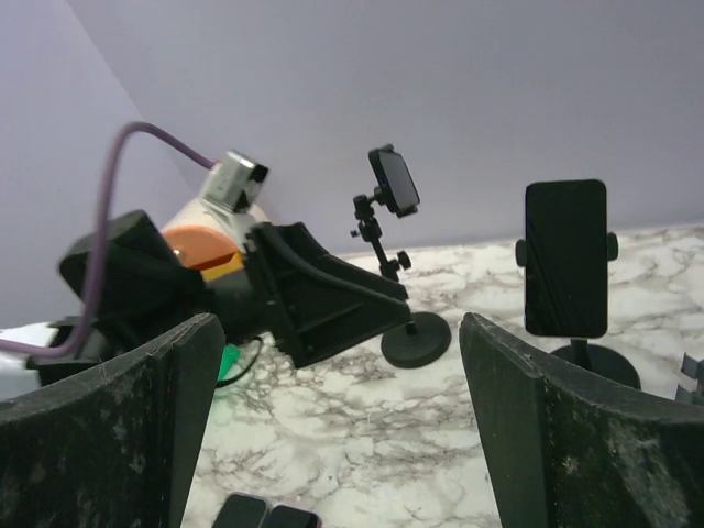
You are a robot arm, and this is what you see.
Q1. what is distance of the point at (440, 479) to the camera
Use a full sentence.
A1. The distance from the camera to the point at (440, 479) is 19.3in.

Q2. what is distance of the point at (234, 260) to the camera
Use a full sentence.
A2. The distance from the camera to the point at (234, 260) is 31.0in.

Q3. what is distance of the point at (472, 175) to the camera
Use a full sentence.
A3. The distance from the camera to the point at (472, 175) is 30.3in.

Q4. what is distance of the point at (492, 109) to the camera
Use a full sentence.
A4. The distance from the camera to the point at (492, 109) is 26.9in.

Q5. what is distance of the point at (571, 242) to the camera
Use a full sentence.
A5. The distance from the camera to the point at (571, 242) is 15.4in.

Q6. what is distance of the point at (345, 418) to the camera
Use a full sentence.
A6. The distance from the camera to the point at (345, 418) is 24.2in.

